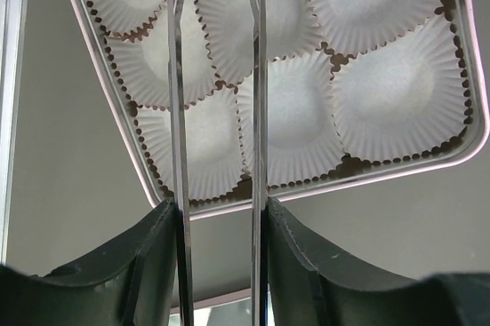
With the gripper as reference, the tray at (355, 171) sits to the right.
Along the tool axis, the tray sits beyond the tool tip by 3.9 cm.
